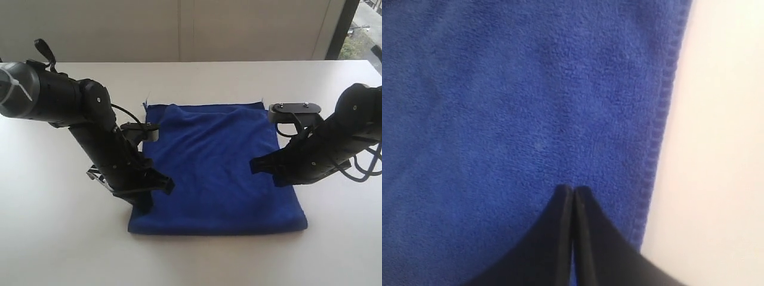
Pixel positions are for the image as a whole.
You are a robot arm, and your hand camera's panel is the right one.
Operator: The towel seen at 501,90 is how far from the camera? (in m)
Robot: around 0.142 meters
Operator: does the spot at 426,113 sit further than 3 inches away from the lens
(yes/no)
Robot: yes
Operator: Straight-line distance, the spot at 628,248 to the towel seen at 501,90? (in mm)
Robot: around 97 millimeters
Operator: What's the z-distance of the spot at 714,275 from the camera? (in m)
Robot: around 0.136 meters
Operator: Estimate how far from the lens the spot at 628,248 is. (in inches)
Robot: around 3.0 inches
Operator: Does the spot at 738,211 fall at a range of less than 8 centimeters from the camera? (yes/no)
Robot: no
